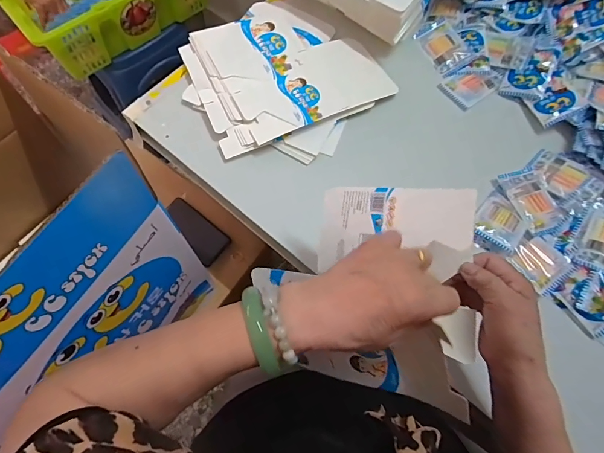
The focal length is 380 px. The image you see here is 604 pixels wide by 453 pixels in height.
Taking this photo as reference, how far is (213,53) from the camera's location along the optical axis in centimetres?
61.2

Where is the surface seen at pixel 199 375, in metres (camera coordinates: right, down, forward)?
(-0.082, 0.118, 0.295)

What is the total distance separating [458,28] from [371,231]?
50.2 centimetres

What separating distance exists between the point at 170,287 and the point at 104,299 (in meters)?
0.143

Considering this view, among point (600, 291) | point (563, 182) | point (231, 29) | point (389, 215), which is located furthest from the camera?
point (231, 29)

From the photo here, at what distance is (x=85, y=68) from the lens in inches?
35.10

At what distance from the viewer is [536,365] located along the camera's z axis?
1.201 ft

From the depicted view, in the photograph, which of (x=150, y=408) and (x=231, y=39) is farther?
(x=231, y=39)

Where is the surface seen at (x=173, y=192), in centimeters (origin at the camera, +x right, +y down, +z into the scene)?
(-27.8, -7.2, 79.6)

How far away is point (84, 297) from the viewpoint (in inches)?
14.48

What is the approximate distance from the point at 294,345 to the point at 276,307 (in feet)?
0.103

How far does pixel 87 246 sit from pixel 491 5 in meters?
0.752

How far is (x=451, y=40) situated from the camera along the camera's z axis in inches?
26.61

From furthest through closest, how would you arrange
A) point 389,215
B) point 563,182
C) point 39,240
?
point 563,182 > point 389,215 > point 39,240

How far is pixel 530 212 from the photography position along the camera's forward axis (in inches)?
21.95

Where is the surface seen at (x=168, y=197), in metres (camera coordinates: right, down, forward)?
(-0.288, -0.062, 0.795)

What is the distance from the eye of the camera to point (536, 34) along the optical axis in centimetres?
67.1

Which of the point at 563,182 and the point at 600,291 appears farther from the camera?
the point at 563,182

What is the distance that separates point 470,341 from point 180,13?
40.69 inches

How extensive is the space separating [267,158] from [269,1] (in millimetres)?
330

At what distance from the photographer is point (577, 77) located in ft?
2.055

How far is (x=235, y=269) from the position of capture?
748 mm

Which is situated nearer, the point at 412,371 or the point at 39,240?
the point at 39,240
